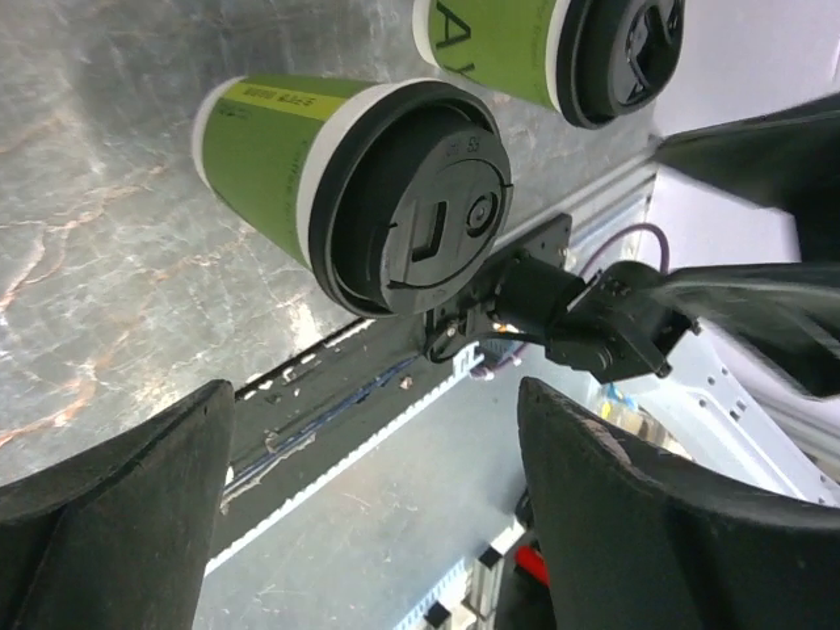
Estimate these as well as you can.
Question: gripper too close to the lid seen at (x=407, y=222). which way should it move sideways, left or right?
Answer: Left

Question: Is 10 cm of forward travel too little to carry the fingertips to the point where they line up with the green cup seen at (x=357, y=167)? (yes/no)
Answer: No

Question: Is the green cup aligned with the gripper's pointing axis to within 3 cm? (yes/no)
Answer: Yes

